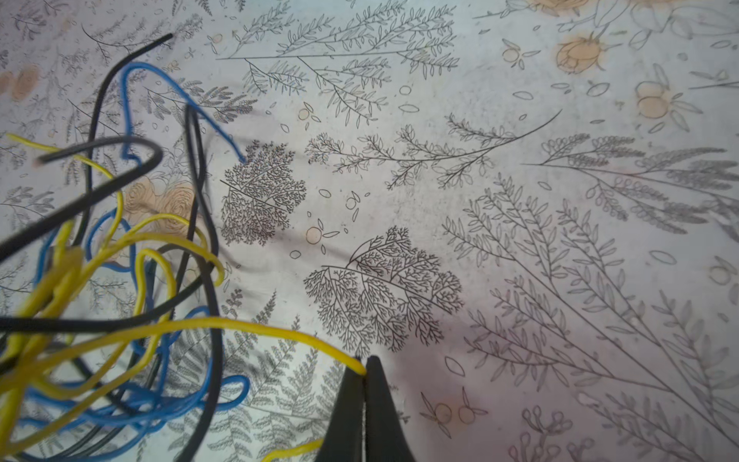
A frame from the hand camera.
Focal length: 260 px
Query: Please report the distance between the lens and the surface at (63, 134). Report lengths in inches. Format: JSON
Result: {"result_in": 8.6}
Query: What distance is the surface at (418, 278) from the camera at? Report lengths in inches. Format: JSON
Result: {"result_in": 4.7}
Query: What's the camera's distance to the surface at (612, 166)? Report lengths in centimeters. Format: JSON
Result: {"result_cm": 11.1}
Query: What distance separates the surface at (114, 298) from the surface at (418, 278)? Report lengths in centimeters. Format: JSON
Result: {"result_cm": 19.0}
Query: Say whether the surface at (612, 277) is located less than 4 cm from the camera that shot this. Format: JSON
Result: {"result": false}
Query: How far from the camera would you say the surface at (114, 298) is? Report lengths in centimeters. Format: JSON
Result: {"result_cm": 16.4}
